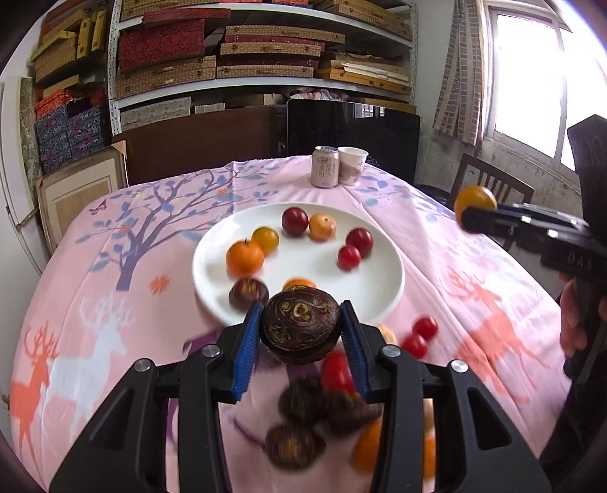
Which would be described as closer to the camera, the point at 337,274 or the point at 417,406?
the point at 417,406

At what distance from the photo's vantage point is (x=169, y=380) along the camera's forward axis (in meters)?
0.060

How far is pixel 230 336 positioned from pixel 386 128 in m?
1.548

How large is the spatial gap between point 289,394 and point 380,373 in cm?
12.3

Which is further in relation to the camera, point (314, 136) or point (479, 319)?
point (314, 136)

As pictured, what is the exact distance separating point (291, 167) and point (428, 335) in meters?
0.554

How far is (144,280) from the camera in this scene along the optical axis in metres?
0.268

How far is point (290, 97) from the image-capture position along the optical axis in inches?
44.86

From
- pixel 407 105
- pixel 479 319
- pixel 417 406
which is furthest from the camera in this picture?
pixel 407 105

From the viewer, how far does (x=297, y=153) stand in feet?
3.875

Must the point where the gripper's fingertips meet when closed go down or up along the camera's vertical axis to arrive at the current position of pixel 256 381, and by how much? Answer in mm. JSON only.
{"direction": "down", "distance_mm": 84}

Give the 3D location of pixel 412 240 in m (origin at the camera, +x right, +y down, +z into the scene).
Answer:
(0.190, -0.016, 0.362)

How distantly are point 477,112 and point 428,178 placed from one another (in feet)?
2.228

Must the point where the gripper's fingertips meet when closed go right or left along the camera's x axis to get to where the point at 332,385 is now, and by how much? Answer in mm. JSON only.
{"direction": "right", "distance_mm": 24}

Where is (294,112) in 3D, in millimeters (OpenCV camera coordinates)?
(-28, -709, 1052)

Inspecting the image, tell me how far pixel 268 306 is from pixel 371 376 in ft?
0.197

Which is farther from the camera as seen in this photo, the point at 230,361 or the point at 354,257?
the point at 354,257

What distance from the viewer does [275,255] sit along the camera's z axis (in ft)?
1.042

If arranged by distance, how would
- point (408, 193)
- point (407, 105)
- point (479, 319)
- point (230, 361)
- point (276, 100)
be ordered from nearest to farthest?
point (230, 361)
point (479, 319)
point (408, 193)
point (276, 100)
point (407, 105)

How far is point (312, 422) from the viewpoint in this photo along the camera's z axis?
146 millimetres

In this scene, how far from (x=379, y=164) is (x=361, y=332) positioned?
4.940ft

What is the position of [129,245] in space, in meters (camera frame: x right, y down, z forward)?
(-0.295, -0.007, 0.324)

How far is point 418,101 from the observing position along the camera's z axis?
1.332 m

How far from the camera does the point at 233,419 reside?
0.153 m

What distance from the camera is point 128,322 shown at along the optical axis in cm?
21.3

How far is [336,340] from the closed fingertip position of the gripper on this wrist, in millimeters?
32

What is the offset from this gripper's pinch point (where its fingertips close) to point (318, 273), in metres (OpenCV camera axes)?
(0.023, -0.005, 0.161)
